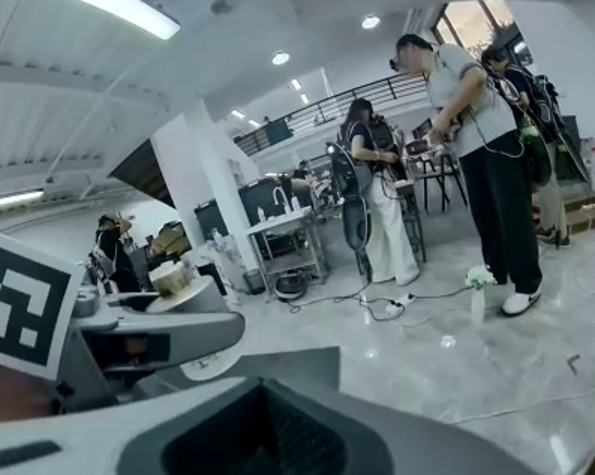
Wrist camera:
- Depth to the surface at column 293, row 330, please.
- 168 cm
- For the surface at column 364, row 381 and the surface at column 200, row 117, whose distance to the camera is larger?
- The surface at column 200, row 117
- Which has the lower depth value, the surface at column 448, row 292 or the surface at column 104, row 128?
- The surface at column 448, row 292
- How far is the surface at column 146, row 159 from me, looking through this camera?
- 336 cm
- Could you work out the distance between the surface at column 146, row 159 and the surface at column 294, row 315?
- 360 cm
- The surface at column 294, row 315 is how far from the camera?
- 190 cm
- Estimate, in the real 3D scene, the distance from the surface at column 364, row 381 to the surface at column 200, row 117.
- 309 cm
